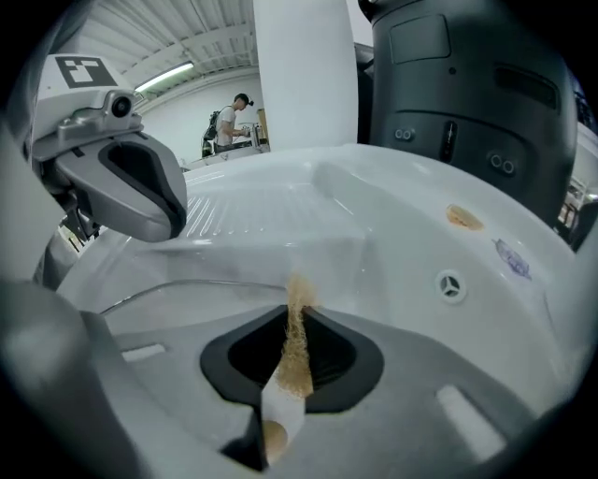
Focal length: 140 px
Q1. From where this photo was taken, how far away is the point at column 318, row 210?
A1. Approximately 8.1 in.

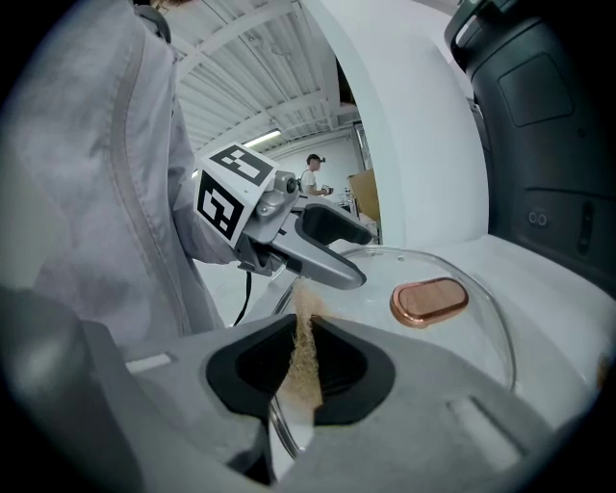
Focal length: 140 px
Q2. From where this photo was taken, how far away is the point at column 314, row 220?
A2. Approximately 7.3 in.

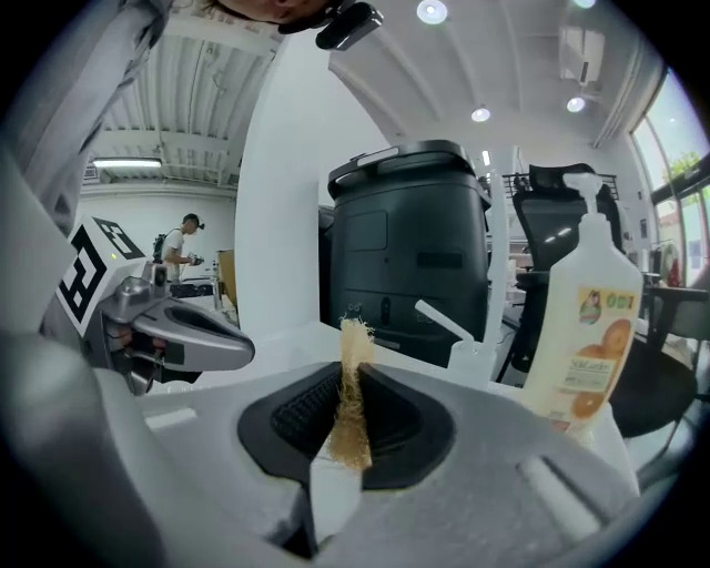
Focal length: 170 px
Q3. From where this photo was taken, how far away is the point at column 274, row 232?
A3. Approximately 18.1 in.

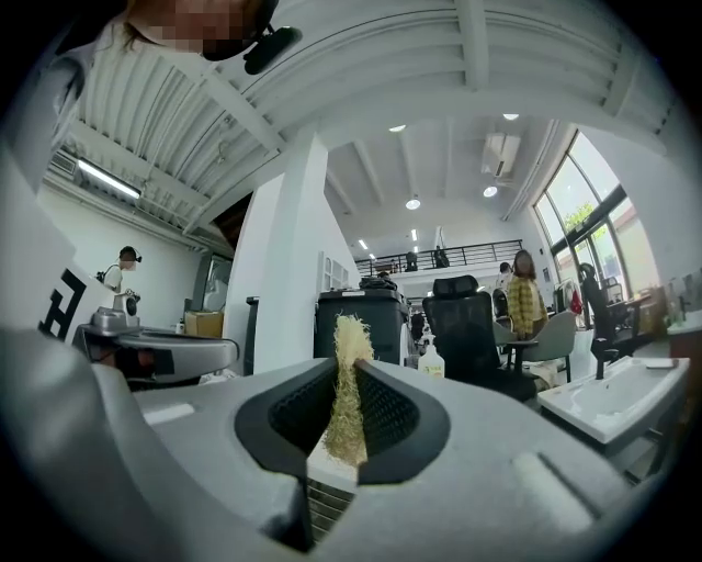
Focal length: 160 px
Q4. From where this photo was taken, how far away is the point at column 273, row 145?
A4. Approximately 51.3 in.

